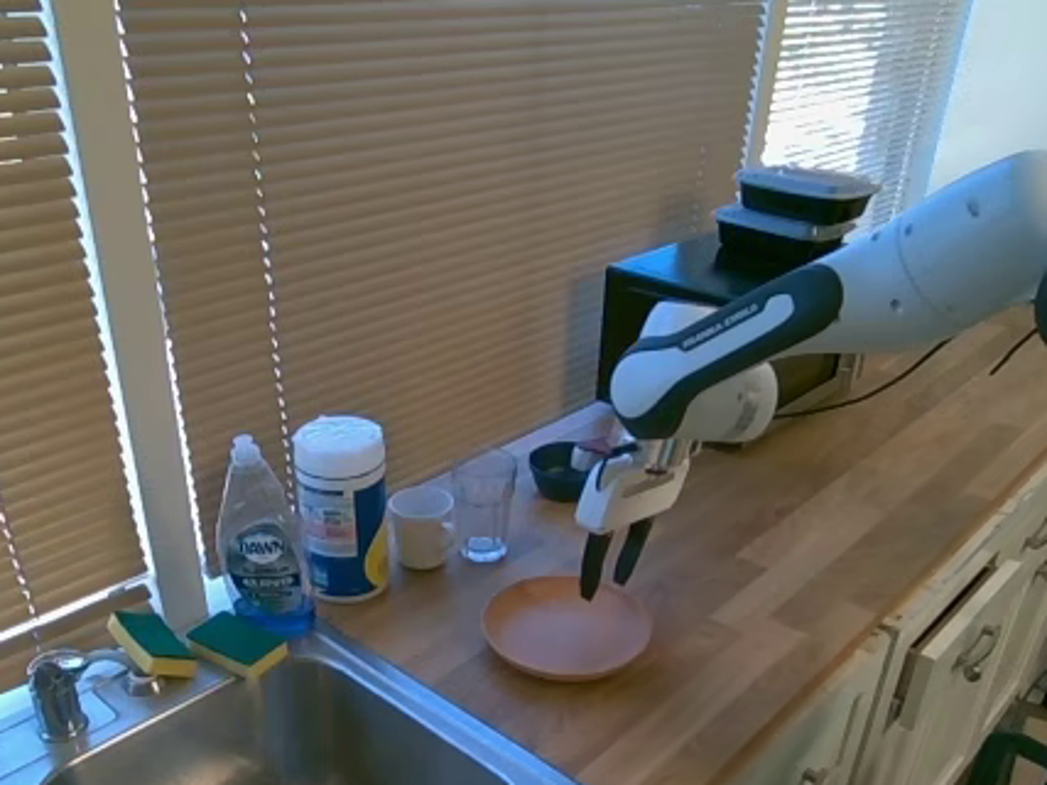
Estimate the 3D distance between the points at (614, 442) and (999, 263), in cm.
44.4
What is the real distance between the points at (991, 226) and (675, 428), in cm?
31.3
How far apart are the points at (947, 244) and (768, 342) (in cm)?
15.1
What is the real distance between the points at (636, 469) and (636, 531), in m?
0.134
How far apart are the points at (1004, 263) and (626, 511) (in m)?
0.463
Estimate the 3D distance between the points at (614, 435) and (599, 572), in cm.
15.8
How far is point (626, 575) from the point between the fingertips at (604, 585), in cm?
4.1
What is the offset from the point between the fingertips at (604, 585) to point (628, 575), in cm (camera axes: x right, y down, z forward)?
3.4, -1.1, 2.1
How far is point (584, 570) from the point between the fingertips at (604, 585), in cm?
6.1
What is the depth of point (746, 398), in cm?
96.9
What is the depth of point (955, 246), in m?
0.738
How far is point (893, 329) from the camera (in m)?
0.802
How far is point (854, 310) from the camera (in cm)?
80.2
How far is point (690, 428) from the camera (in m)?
0.960
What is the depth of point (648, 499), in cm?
114.1
